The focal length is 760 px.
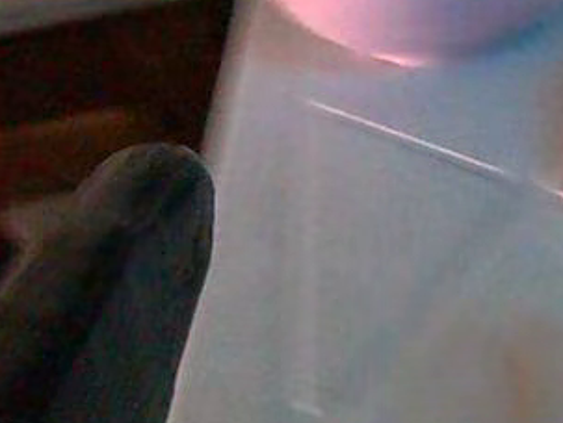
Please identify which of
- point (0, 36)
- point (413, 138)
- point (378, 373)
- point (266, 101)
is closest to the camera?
point (378, 373)

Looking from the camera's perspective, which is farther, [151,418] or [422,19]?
[422,19]

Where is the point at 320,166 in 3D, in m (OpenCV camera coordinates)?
(0.012, -0.014, 0.231)

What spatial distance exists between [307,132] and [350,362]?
0.344 feet

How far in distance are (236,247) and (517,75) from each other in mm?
113

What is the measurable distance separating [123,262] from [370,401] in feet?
0.302

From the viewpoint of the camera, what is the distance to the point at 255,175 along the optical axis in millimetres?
237

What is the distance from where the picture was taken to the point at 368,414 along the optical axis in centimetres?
15.3

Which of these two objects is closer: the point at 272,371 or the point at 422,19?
the point at 272,371

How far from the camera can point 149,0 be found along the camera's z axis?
46.5 cm

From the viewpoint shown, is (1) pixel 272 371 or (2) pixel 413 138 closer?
(1) pixel 272 371

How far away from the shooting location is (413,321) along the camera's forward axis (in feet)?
0.554

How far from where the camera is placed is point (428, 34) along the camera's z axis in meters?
0.250

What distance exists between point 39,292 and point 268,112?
20.4 cm

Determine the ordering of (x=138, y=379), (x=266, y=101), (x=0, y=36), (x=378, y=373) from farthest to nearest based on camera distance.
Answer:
(x=0, y=36), (x=266, y=101), (x=378, y=373), (x=138, y=379)

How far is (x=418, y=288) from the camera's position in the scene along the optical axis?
0.581 feet

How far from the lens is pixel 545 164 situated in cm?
20.1

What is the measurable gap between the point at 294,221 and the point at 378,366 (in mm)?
60

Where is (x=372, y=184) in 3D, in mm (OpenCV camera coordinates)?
(27, -8, 217)

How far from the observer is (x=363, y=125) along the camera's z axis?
24.5 cm

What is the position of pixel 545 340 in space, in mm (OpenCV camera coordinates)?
(56, 28, 154)

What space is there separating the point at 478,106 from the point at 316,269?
8.5 centimetres

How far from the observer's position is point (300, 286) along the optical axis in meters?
0.189
